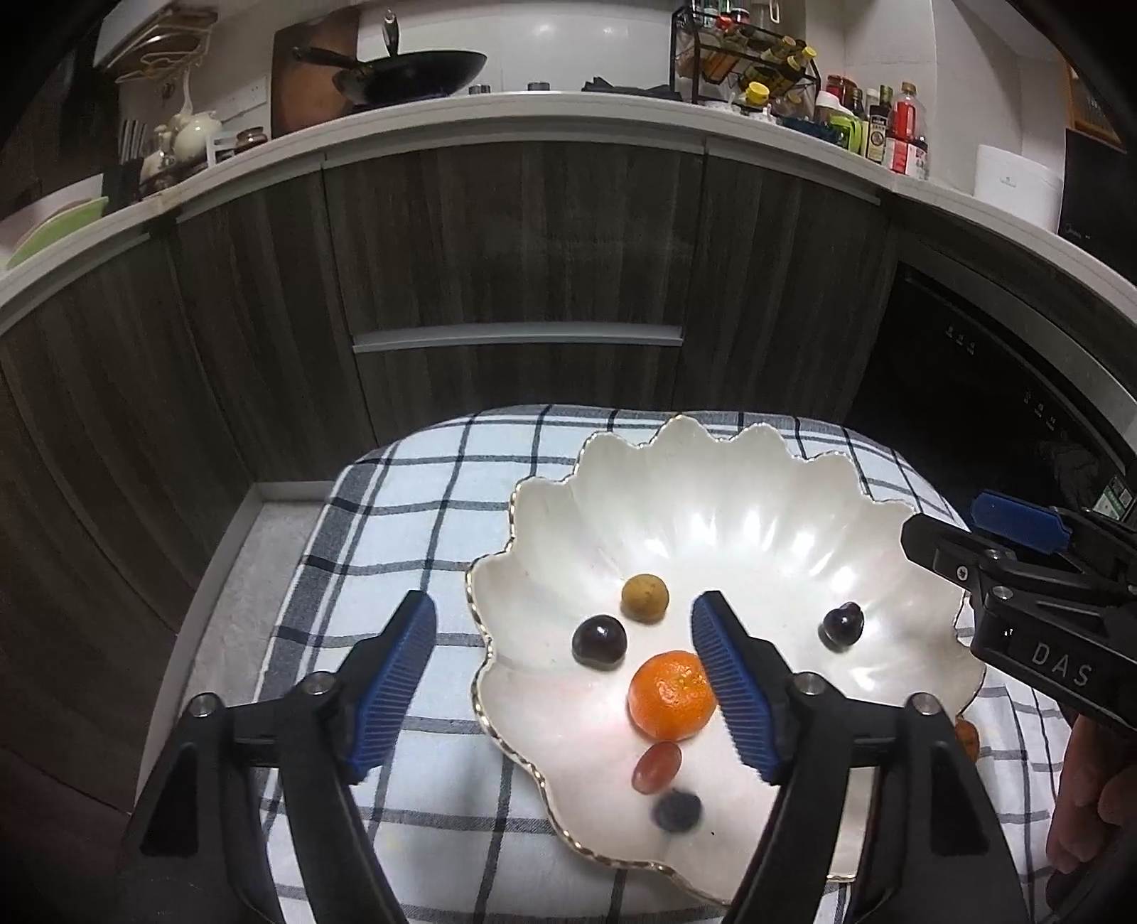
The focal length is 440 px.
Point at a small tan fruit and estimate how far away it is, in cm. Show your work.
Position in the image: (645, 599)
Endpoints: (621, 591), (668, 605)
Apparent size = √((668 - 621)² + (605 - 591)²) = 49 px
Actual size ≈ 2.8 cm
Depth = focal length × actual size / apparent size = 440 × 2.8 / 49 = 25.1 cm
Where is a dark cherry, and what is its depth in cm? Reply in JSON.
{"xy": [599, 644], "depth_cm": 20.9}
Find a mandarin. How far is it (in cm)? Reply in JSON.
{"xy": [672, 695], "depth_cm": 17.6}
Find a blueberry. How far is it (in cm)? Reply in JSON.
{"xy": [677, 811], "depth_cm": 15.7}
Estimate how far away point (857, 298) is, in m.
0.644
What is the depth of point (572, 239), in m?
0.597
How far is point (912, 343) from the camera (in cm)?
55.5
